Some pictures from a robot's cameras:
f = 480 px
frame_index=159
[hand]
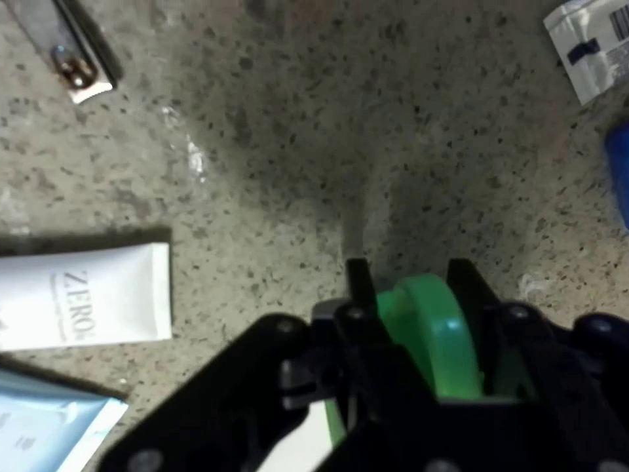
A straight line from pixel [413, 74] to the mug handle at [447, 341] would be 3.3 inches long.
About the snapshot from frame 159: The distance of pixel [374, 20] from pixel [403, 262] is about 3.7 inches.
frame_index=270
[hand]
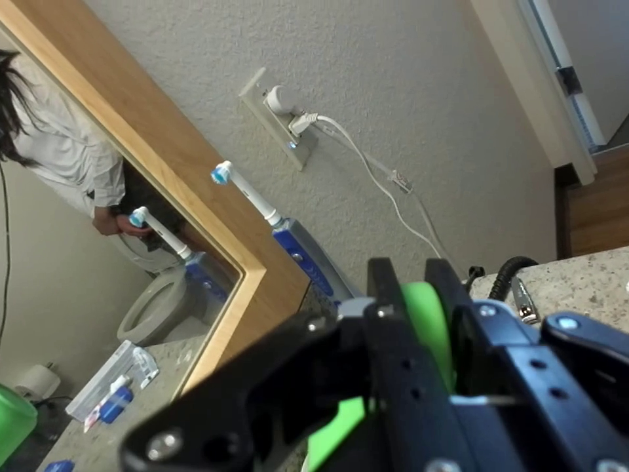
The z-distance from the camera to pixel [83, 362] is 83.7 inches.
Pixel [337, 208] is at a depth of 24.5 inches.
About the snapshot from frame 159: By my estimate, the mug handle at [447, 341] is 5.3 inches from the camera.
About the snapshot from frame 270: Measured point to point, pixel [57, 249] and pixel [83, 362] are 20.0 inches apart.
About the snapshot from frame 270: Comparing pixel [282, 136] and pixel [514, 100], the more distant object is pixel [514, 100].
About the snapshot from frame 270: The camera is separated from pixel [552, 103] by 67.6 inches.
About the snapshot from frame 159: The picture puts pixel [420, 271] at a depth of 7.8 inches.
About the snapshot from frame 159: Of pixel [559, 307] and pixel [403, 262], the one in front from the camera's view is pixel [403, 262].
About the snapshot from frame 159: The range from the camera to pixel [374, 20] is 5.6 inches.
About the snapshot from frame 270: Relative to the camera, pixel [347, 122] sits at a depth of 27.6 inches.
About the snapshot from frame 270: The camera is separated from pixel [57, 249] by 82.6 inches.
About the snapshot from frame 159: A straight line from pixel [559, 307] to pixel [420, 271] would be 3.0 inches long.
